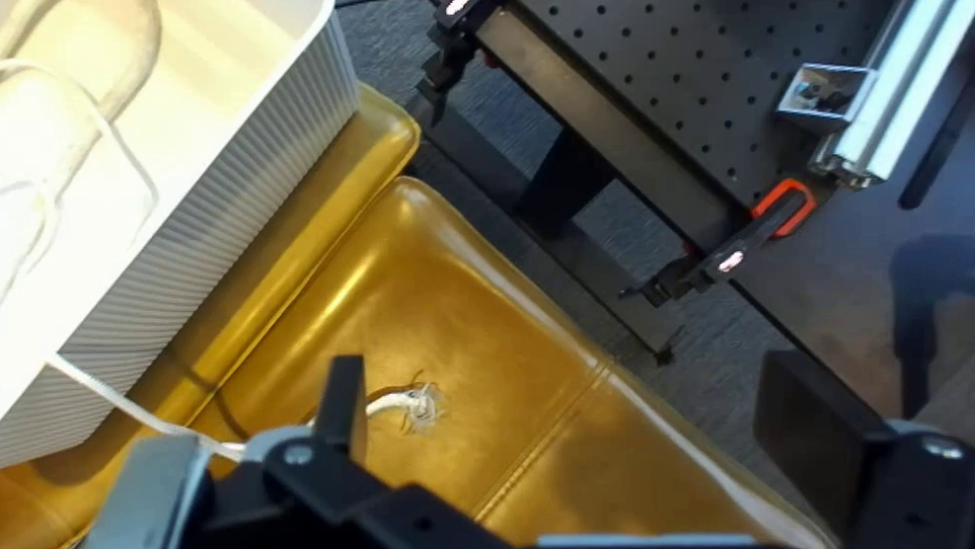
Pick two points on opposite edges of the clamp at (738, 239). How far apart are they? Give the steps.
Physical size ≈ 14.9 cm
Endpoints: (650, 301), (810, 191)
Size in the image = √((810 − 650)² + (301 − 191)²) = 194 px
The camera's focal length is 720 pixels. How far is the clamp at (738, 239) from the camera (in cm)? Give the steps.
Distance = focal length × physical size ÷ size in the image = 720 × 14.9 ÷ 194 = 55.3 cm
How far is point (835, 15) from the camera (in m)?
0.552
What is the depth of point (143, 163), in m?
0.568
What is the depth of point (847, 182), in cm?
53.8
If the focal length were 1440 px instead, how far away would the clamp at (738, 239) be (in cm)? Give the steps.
Distance = focal length × physical size ÷ size in the image = 1440 × 14.9 ÷ 194 = 110.6 cm
